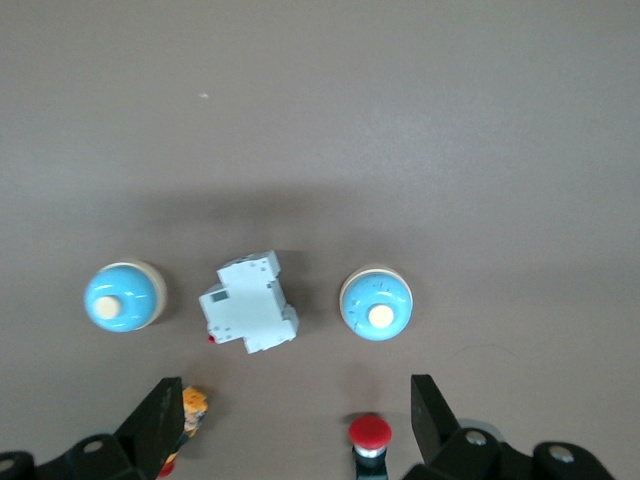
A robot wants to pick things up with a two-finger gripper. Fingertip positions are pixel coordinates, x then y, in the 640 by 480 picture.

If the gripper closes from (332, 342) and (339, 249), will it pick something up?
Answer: No

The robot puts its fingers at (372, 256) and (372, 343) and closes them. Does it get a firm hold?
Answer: Yes

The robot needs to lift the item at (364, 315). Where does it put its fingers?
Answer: [[330, 315], [421, 286]]

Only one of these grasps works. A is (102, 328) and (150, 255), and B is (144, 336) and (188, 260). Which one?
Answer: A

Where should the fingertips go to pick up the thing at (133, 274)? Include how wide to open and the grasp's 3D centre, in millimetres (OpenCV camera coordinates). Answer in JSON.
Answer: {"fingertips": [[102, 254], [154, 334]], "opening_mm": 84, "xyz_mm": [-173, 48, 344]}

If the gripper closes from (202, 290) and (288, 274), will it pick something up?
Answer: Yes

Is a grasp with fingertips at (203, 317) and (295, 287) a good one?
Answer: Yes

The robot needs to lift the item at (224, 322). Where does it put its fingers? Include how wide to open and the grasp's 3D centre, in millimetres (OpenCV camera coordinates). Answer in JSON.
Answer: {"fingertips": [[203, 291], [303, 303]], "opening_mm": 90, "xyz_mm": [-62, 50, 346]}

